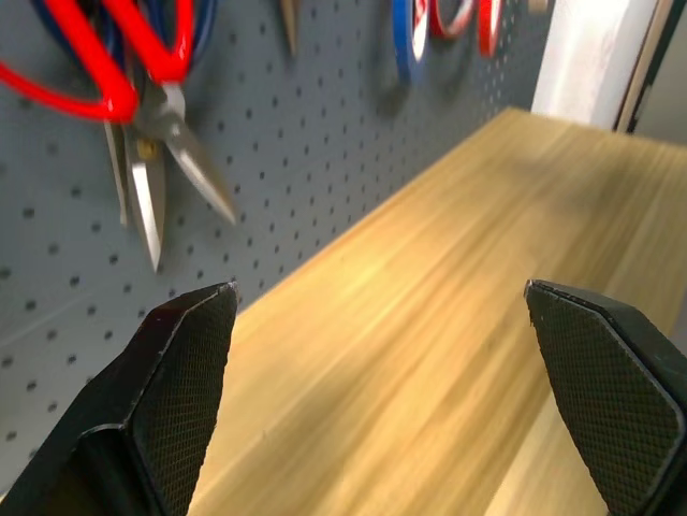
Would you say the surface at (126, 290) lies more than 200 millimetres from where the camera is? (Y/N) Y.
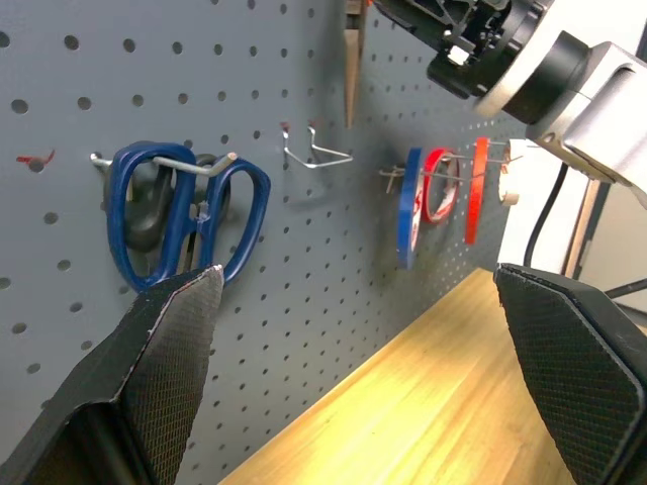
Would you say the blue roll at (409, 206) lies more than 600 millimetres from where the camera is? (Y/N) N.
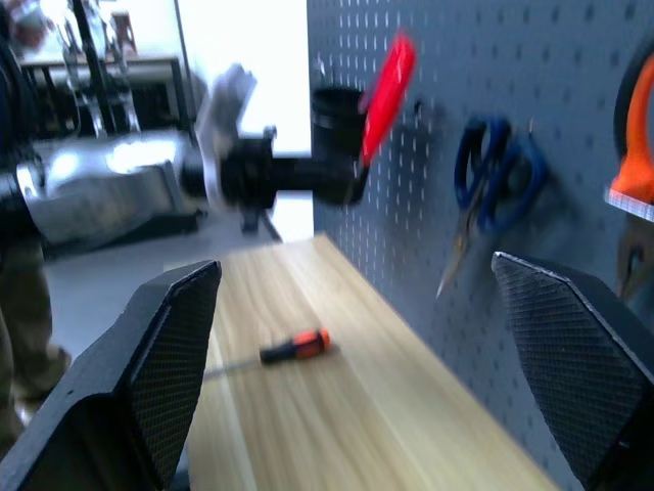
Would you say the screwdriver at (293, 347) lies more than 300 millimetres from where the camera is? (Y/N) Y.
